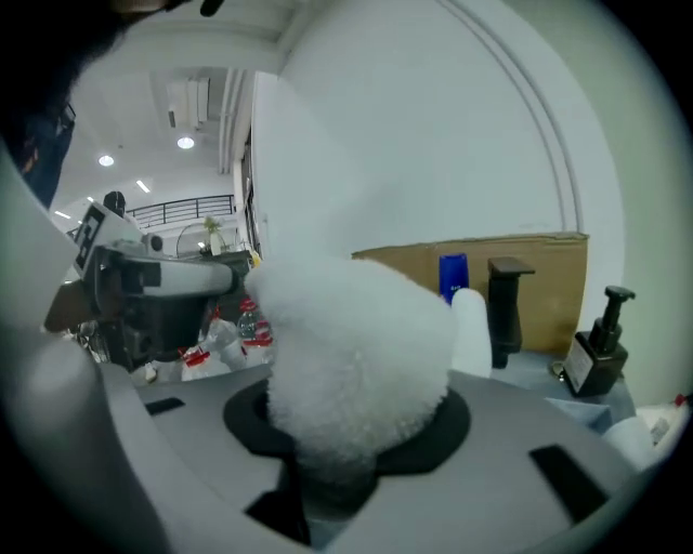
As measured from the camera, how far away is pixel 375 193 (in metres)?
0.463

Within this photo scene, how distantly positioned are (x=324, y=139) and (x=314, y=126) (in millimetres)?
141

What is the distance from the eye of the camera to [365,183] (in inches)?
18.99

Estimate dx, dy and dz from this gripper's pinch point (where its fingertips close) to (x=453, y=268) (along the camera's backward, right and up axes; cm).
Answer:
(-12.2, 17.2, 6.0)

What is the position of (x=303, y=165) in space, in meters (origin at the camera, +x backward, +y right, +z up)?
(-0.751, -0.232, 0.571)

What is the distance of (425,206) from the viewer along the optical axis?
35.7 cm

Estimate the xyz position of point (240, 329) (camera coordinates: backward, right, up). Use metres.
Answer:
(-0.836, -0.632, -0.334)

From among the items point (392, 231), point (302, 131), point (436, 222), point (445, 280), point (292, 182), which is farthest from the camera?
point (292, 182)

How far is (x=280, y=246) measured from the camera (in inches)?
49.32

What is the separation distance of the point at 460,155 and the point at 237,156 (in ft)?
18.698

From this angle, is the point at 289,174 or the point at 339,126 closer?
the point at 339,126

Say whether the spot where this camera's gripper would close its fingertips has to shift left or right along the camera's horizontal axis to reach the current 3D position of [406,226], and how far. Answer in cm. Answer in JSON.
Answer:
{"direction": "right", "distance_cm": 16.3}

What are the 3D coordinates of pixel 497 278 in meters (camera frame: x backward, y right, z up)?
(-0.177, 0.205, -0.008)

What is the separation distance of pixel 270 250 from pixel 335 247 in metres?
1.164

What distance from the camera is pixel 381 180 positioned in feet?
1.425

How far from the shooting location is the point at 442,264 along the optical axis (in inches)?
9.45

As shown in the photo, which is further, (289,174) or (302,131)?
(289,174)

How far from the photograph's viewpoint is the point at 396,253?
1.394 ft

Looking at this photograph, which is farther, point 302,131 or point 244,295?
point 244,295

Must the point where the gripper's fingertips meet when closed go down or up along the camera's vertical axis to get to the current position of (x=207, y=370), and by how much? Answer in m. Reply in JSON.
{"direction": "down", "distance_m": 0.348}

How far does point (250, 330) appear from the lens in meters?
0.846

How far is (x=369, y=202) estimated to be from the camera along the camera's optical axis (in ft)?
1.598

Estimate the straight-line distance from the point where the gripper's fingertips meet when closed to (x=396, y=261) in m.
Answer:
0.362

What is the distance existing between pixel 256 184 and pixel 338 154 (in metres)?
1.680

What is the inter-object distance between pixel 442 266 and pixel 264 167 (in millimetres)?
1760

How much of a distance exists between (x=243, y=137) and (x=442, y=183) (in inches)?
204.41

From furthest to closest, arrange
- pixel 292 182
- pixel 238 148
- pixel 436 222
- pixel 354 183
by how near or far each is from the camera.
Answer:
pixel 238 148 > pixel 292 182 > pixel 354 183 > pixel 436 222
